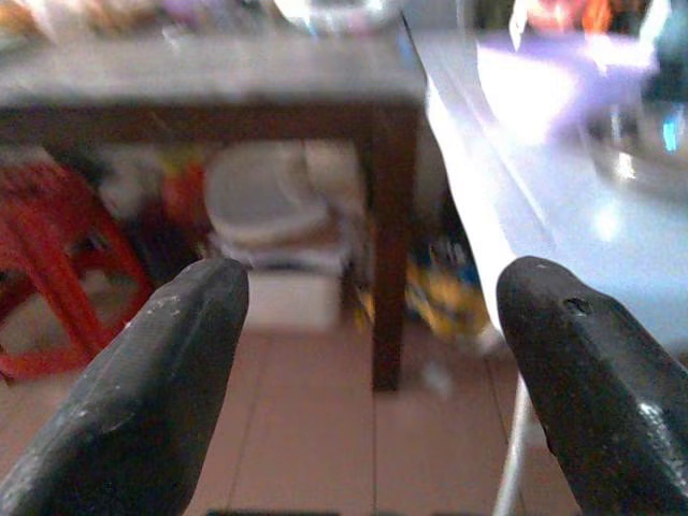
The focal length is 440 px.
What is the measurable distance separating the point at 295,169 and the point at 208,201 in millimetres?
257

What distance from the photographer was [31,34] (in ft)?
2.583

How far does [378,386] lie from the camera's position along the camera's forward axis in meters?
0.930

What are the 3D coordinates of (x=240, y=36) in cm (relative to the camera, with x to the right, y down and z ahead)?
(-20.2, -42.2, 82.4)

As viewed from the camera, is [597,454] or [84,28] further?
[84,28]

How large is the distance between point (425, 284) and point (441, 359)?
206 mm

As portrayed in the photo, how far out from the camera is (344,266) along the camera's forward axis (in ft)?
3.149

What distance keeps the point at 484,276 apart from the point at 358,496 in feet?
2.181

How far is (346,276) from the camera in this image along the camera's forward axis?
99.1 centimetres

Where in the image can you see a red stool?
(44,247)

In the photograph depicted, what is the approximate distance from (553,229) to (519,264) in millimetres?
192

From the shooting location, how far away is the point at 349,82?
0.561 meters

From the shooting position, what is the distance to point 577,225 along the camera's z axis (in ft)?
0.883

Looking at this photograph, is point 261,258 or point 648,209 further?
point 261,258

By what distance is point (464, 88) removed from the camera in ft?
1.748

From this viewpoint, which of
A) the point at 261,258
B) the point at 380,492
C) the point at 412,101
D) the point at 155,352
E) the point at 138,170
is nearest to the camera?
the point at 155,352

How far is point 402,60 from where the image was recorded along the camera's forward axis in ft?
2.135

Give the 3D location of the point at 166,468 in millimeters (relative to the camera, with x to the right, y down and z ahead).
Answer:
(-26, 30, 62)
